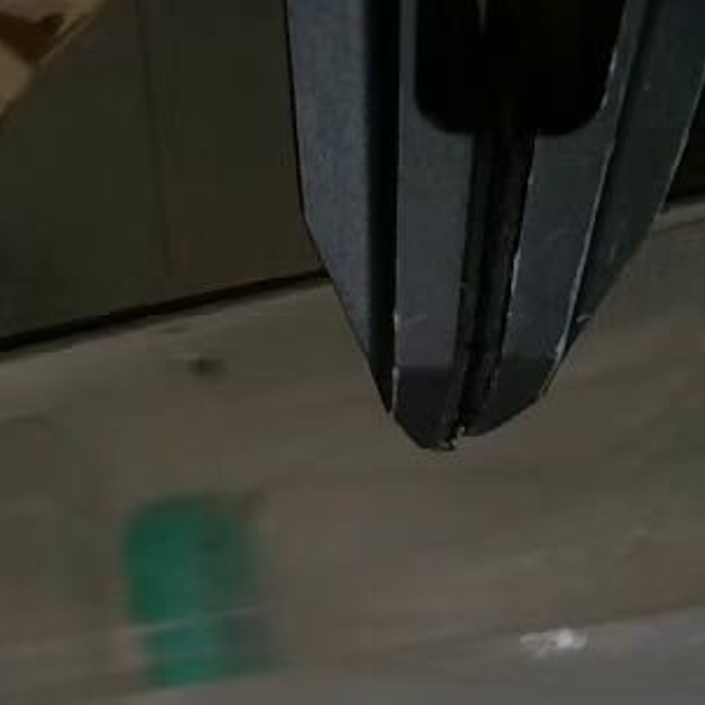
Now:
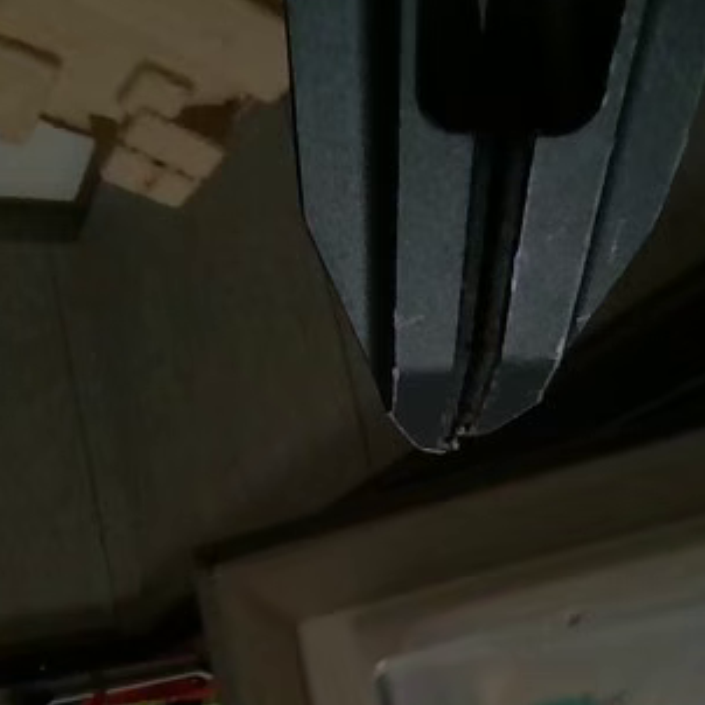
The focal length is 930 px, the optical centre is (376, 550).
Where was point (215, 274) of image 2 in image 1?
[61, 283]
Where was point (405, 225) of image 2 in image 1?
on the gripper
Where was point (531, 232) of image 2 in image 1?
on the gripper
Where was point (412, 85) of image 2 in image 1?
on the gripper
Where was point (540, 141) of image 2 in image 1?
on the gripper
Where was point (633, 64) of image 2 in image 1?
on the gripper
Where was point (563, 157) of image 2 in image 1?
on the gripper
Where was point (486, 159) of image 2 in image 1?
on the gripper
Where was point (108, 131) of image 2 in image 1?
out of view
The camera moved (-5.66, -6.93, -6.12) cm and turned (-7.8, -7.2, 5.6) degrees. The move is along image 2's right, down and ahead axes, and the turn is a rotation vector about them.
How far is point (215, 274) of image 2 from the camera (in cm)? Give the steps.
Match in image 1: (61, 283)
Lens distortion: small
Corrected for the turn = (61, 283) rotated by (7.8, 7.2, -5.6) degrees = (144, 180)
Shift in y = 180 - 274 = -94 px
Pixels from centre = 180 - 550 = -370 px
Depth = (focal length × move down - pixels from centre × move ahead) / shift = (930 × (-6.93) - (-370) × (-6.12)) / (-94) = (-6444.9 - 2264.4) / (-94) = -8709.3 / (-94) = 92.7 cm
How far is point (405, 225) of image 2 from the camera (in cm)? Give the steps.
Match in image 1: it moves with the camera, so can't triangulate
Depth by eye ≈ 7.3 cm
